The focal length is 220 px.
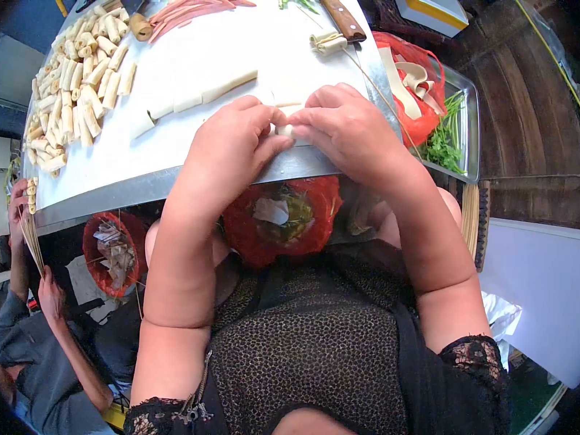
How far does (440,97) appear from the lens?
0.421 m

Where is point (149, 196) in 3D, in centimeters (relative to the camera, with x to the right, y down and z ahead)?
(-18.7, -2.7, 25.5)

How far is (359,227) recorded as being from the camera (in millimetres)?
690

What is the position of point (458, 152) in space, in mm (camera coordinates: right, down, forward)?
(474, -179, 475)

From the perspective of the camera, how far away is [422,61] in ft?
1.382

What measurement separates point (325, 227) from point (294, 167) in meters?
0.288

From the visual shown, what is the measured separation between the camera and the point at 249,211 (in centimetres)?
53.6

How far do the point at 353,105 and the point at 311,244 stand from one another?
38.9 centimetres

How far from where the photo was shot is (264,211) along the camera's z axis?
542 millimetres

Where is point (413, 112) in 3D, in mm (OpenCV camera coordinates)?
(290, -243, 421)

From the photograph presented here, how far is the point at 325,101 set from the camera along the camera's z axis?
20.2cm

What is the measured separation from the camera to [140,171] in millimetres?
247

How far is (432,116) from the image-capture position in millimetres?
448

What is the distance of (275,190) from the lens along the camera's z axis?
559mm
